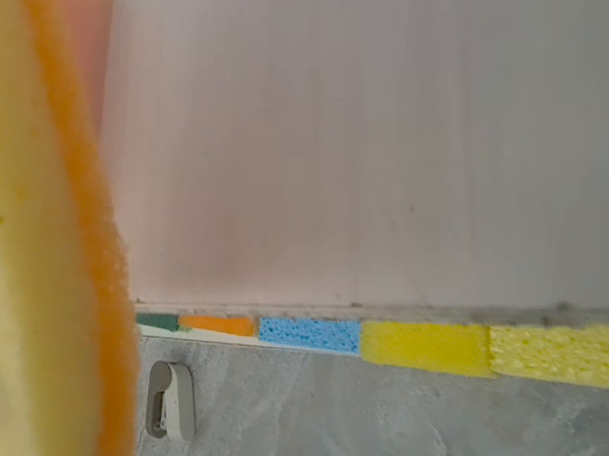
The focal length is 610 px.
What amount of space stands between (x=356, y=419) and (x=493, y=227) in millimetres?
406

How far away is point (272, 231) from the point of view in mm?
145

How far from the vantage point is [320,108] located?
14.4 cm

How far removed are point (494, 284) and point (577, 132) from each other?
0.085 feet

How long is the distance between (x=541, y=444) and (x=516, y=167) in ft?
1.199

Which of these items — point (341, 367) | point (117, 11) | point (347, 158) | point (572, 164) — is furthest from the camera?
point (341, 367)

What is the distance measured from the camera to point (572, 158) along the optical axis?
0.118m

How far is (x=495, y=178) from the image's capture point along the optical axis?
4.87 inches

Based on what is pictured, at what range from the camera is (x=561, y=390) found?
451mm

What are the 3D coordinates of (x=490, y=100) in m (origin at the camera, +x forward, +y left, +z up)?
(0.126, -0.030, 0.022)

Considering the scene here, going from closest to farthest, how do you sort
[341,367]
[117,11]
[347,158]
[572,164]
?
[572,164]
[347,158]
[117,11]
[341,367]

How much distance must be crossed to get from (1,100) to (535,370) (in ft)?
1.157

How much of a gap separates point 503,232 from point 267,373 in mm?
450

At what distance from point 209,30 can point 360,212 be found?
6.6 cm

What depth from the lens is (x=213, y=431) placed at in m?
0.567

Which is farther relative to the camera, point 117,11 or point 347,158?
point 117,11

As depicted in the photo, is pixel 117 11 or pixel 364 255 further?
pixel 117 11

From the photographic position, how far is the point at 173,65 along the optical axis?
0.171m

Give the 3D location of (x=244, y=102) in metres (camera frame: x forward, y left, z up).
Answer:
(0.155, 0.015, 0.029)

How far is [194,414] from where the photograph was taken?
58.0cm

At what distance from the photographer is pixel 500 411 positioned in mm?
464

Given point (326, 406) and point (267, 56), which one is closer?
point (267, 56)

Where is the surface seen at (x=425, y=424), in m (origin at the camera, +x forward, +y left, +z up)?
(0.484, -0.072, -0.124)
